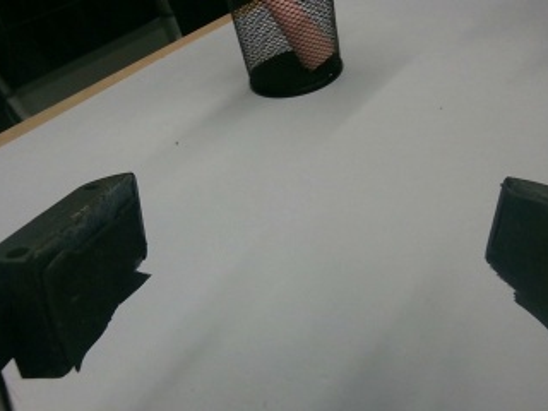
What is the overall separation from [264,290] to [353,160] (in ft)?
0.331

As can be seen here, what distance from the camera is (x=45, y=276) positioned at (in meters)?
0.063

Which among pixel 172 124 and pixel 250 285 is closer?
pixel 250 285

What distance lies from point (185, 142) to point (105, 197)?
215mm

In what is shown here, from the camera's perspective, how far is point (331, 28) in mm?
288

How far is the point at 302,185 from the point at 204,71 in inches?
9.25

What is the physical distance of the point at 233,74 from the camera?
0.368 m

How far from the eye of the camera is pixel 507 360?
123 millimetres

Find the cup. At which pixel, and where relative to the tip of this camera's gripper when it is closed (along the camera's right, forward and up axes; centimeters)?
(290, 47), offset (0.3, 17.1, 11.5)

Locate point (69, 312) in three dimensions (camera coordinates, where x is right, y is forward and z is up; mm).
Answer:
(-37, 68, -19)

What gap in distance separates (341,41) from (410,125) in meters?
0.174

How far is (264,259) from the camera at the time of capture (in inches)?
7.19

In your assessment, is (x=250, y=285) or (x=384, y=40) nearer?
(x=250, y=285)

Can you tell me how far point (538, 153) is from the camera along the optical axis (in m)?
0.191

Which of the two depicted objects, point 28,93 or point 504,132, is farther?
point 28,93

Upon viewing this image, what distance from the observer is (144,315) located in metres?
0.175

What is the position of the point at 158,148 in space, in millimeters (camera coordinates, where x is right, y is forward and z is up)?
(-89, 292, 44)

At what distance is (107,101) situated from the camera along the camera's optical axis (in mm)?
396
